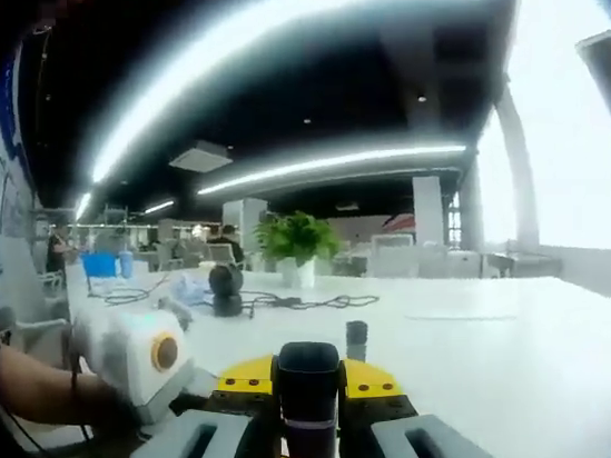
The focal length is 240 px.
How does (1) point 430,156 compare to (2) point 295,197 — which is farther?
(2) point 295,197

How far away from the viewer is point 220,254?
10.629 feet

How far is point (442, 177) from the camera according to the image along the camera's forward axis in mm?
4730

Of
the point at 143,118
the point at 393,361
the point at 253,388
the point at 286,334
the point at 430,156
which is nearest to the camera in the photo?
the point at 253,388

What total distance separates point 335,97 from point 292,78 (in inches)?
24.53

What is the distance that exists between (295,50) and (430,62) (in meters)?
1.34

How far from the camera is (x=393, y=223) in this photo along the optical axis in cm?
496.6

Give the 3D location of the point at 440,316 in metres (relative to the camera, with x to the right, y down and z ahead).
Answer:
(0.330, 0.211, 0.480)

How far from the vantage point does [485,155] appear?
2.79 metres

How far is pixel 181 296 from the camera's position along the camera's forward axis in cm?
62.4

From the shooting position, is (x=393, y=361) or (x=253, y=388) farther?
(x=393, y=361)

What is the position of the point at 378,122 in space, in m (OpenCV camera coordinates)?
(1.045, -1.571, 3.074)

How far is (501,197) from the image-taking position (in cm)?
229.4

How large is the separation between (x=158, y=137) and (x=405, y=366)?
3.95m

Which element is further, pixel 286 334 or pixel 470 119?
pixel 470 119

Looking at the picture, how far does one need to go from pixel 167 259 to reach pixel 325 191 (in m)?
3.75

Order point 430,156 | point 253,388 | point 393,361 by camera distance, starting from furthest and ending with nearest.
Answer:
point 430,156 → point 393,361 → point 253,388

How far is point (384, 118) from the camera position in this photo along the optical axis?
9.676 feet

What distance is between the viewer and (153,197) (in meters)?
4.86

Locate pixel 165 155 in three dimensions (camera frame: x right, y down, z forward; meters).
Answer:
(-2.495, -1.352, 3.508)

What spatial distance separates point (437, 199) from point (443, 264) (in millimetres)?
4088

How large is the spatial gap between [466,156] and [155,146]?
5.66m

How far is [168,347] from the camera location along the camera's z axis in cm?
12.5
